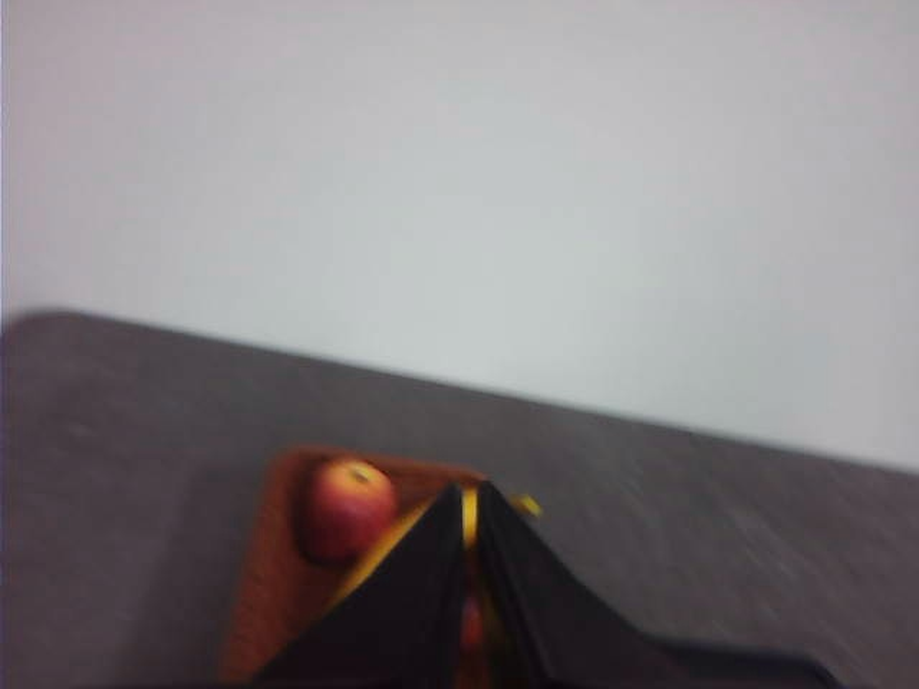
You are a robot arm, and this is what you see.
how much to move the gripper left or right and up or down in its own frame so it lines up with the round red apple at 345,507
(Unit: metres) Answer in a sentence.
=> To center the round red apple at 345,507 on the tool axis, the gripper moves 0.092 meters left and 0.206 meters down.
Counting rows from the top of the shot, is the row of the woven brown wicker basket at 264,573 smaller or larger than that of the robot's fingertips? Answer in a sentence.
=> The row number is larger for the woven brown wicker basket at 264,573.
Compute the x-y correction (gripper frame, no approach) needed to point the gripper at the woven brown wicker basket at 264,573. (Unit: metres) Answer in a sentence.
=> In the tool frame, pointing the fingers straight at the woven brown wicker basket at 264,573 calls for a shift of 0.133 meters left and 0.215 meters down.
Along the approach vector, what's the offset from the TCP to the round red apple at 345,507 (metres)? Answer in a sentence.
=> Projected onto the approach axis, the distance from the fingertips to the round red apple at 345,507 comes to 0.298 meters.
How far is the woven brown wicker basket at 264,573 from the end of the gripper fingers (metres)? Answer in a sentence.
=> Right now, the woven brown wicker basket at 264,573 is 0.348 meters from the gripper tips.
